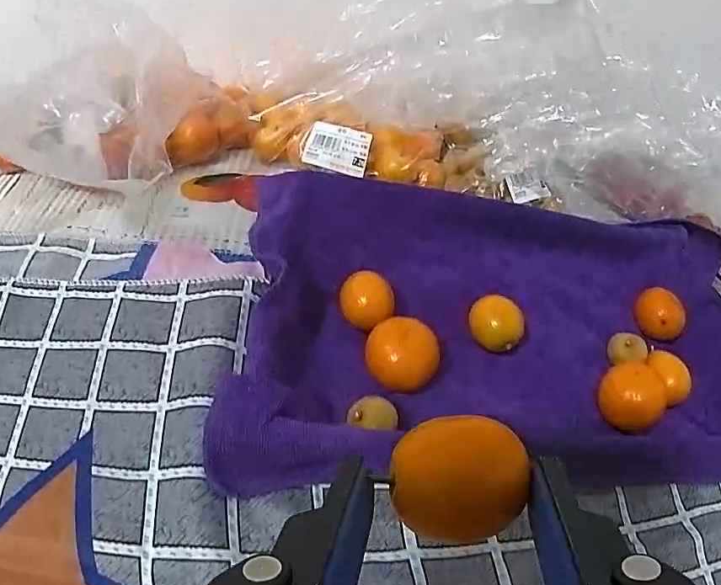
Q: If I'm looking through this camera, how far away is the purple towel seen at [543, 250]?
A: 15.2 inches
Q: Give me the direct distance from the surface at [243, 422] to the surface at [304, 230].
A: 6.0 inches
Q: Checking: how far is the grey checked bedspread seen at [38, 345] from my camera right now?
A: 10.5 inches
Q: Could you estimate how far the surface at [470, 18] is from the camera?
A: 14.8 inches
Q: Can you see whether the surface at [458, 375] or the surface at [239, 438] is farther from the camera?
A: the surface at [458, 375]
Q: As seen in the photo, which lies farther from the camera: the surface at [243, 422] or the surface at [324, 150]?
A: the surface at [324, 150]
